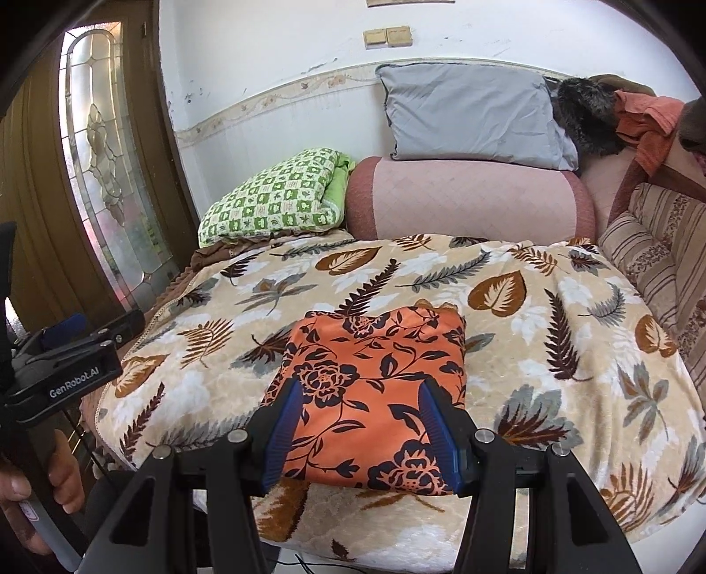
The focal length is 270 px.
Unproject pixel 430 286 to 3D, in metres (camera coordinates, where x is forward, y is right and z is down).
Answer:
(0.520, 0.144, -0.048)

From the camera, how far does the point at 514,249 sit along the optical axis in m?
0.568

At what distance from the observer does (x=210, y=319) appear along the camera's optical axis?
528 mm

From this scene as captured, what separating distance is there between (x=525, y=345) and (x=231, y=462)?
0.422 m

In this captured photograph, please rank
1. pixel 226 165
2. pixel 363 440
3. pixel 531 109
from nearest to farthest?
pixel 363 440, pixel 531 109, pixel 226 165

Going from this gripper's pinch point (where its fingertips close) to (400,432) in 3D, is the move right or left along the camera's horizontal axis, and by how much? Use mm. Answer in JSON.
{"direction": "right", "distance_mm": 39}

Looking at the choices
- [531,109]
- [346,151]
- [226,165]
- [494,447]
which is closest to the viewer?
[494,447]

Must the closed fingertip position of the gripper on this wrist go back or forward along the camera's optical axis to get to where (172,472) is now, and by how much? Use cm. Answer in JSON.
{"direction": "back", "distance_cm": 7.5}

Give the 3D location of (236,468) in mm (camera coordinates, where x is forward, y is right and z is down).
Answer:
(63, -35, 45)

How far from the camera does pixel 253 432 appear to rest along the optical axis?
80 mm

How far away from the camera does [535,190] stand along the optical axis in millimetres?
607

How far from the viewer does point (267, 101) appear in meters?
0.823

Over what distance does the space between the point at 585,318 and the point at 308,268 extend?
0.595 meters

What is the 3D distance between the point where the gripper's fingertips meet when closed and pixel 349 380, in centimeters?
17.5

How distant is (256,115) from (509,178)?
3.306 feet

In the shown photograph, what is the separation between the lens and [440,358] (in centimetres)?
29.4

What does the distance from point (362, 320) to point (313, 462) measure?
0.224m

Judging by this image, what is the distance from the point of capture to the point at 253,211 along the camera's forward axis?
0.730m

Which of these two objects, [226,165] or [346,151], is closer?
[346,151]

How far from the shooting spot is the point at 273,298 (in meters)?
0.556

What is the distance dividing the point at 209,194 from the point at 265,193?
0.696 metres

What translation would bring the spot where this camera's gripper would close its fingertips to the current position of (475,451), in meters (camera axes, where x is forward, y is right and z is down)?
(-0.063, 0.033, 0.005)

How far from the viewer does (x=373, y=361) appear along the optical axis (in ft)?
1.038

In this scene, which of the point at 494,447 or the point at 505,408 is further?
the point at 505,408

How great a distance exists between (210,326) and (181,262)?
834mm

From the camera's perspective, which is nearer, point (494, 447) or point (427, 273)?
point (494, 447)

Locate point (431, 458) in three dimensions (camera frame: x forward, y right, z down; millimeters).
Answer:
(205, 64, 129)
